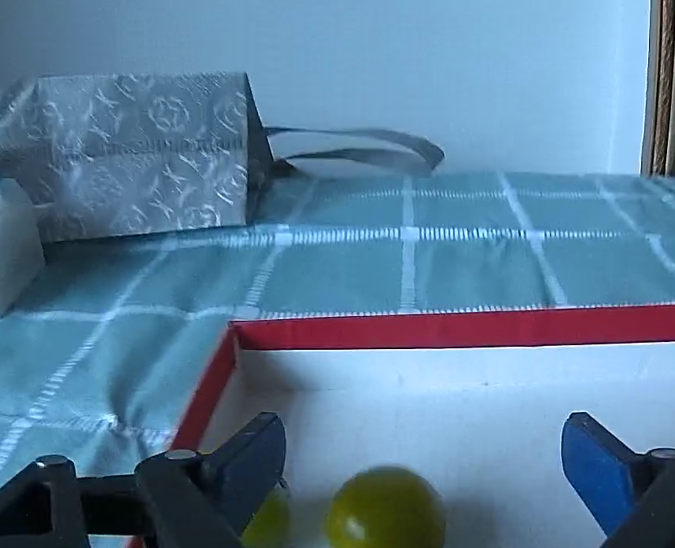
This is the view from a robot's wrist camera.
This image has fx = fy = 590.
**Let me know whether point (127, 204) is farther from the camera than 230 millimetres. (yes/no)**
Yes.

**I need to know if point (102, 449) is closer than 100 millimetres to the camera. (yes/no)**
No.

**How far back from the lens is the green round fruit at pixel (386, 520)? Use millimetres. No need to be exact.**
Roughly 141 millimetres.

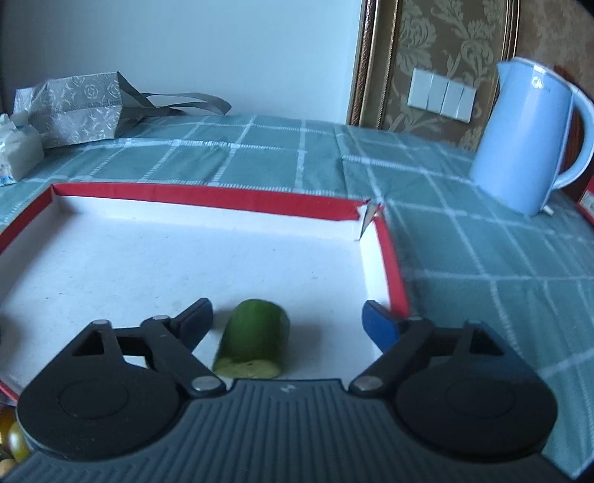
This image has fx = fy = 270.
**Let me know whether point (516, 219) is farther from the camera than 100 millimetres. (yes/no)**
Yes.

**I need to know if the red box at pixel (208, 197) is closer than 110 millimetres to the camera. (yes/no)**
No.

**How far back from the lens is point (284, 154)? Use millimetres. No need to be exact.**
Roughly 358 millimetres.

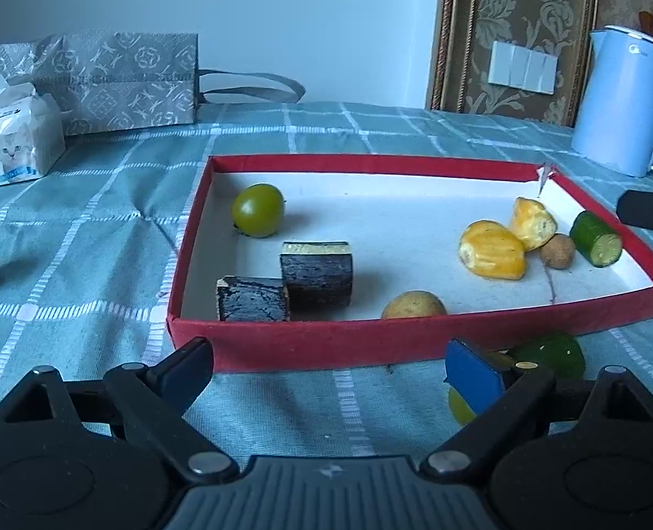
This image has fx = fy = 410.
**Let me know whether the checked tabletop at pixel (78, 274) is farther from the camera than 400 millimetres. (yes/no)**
No.

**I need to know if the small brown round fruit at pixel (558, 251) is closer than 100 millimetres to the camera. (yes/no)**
No.

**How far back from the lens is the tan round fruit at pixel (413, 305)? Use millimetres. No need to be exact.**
Roughly 184 millimetres.

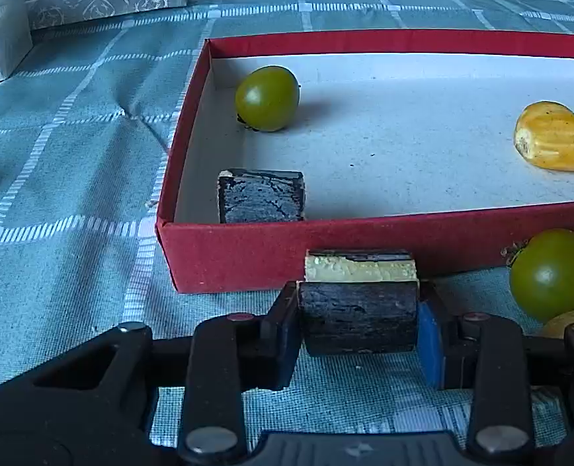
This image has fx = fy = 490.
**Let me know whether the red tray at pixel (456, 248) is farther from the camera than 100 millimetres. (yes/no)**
Yes.

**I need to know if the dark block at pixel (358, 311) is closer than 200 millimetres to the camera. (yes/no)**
Yes.

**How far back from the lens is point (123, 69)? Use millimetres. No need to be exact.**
Roughly 354 millimetres.

